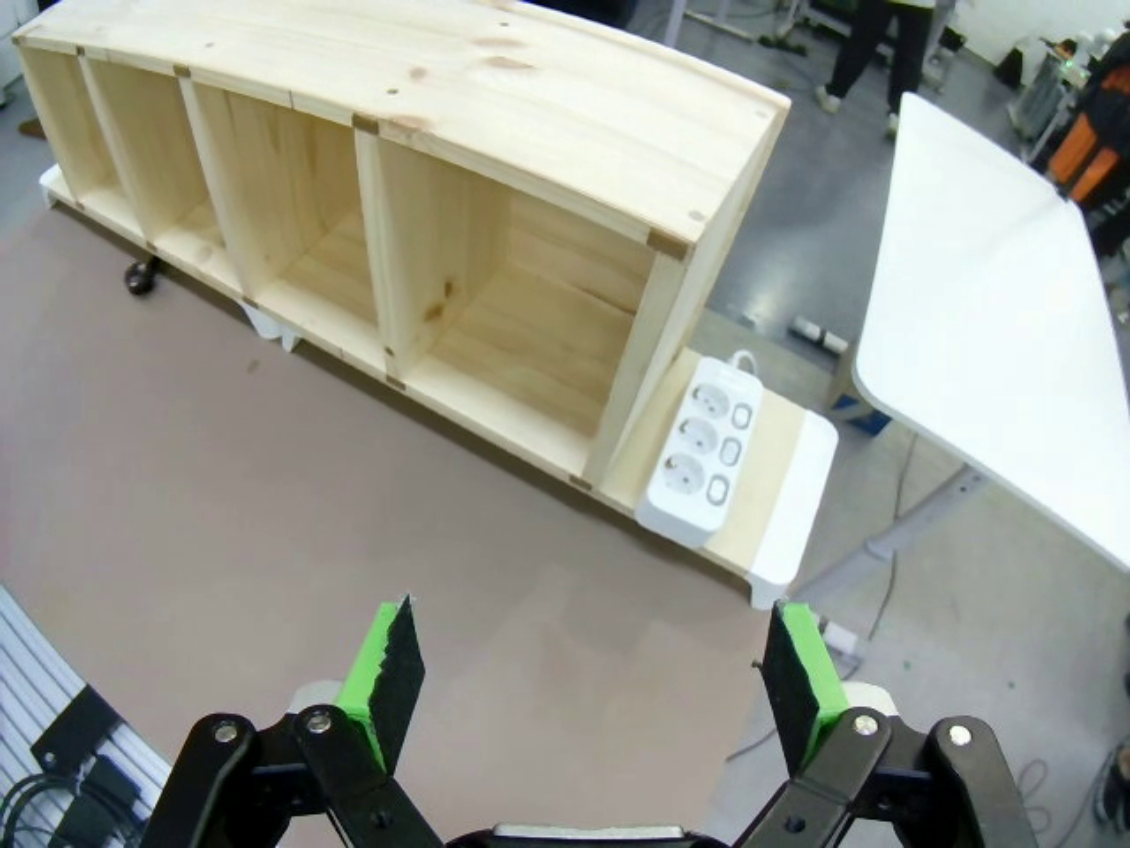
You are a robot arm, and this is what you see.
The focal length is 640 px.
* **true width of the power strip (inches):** 2.7
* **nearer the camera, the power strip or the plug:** power strip
